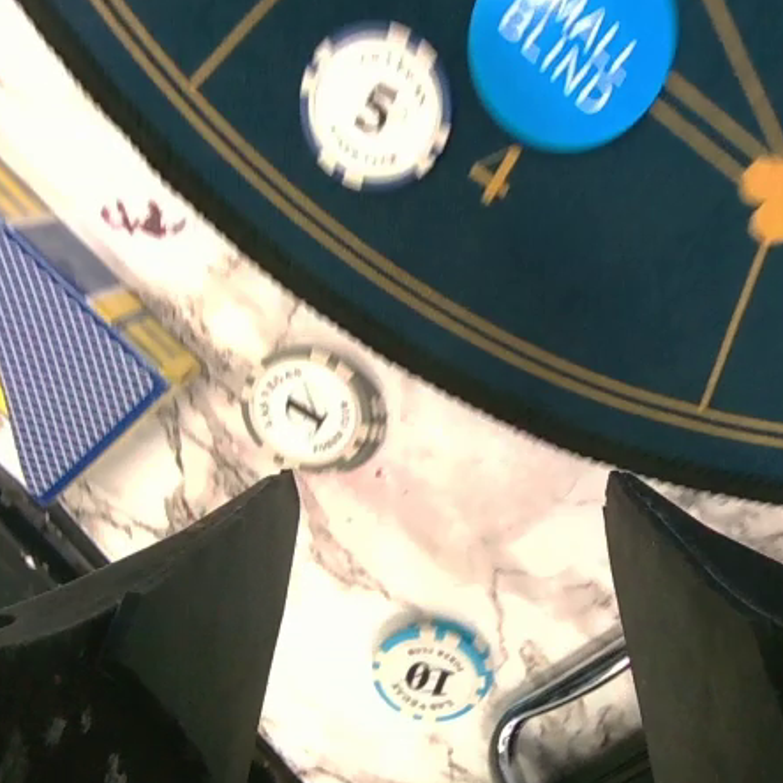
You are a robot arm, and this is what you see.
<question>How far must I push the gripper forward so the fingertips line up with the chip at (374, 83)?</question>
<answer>Close to 9.6 centimetres.</answer>
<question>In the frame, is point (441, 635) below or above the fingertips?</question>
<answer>In the frame, point (441, 635) is below the fingertips.</answer>
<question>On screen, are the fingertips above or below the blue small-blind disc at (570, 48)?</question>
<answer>In the photo, the fingertips are below the blue small-blind disc at (570, 48).</answer>
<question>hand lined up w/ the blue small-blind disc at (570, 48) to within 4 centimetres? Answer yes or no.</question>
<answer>No</answer>
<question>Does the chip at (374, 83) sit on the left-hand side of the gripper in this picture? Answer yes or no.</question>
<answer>Yes</answer>
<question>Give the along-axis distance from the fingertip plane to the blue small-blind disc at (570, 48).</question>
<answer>9.3 centimetres in the pointing direction.</answer>
